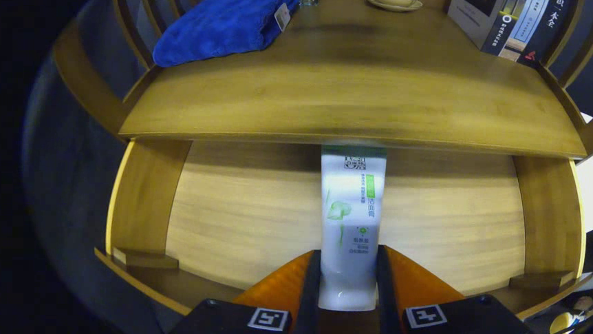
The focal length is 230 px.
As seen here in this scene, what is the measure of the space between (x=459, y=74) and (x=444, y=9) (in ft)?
0.94

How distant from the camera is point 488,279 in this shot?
178 millimetres

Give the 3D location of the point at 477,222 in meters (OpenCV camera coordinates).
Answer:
(0.231, 0.087, 0.216)

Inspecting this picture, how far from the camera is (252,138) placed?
180mm

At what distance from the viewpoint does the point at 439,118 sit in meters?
0.15

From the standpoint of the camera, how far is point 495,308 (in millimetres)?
39

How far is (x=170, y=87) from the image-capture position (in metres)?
0.24

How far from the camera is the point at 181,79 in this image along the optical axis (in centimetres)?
24.0

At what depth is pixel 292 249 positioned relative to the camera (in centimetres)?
25.0

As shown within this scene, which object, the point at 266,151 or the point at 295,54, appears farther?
the point at 266,151

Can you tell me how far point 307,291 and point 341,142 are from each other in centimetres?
11.6

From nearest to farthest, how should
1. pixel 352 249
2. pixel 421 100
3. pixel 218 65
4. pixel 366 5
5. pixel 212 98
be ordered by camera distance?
pixel 352 249 → pixel 421 100 → pixel 212 98 → pixel 218 65 → pixel 366 5

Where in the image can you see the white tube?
(351, 224)

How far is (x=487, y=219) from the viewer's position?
214 mm

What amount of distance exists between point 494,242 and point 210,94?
1.329 feet

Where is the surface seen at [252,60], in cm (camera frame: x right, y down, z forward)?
(-5.7, -13.7, 22.8)

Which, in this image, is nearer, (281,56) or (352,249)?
(352,249)

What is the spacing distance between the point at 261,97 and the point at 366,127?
3.91 inches
